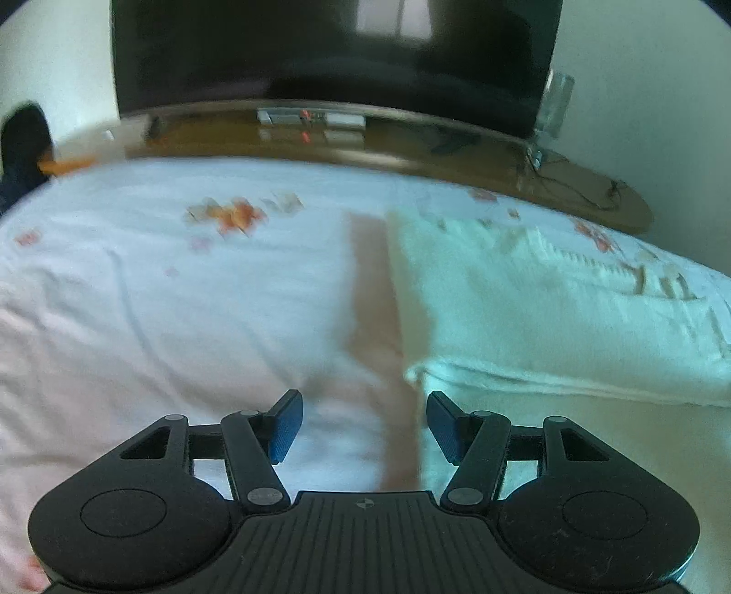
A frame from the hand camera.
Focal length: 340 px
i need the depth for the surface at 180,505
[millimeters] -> 53
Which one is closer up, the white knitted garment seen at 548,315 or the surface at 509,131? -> white knitted garment seen at 548,315
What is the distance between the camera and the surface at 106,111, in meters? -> 0.910
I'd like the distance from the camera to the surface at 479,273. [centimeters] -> 23.5
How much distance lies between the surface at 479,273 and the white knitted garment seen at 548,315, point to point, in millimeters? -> 58
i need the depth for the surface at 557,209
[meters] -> 0.624
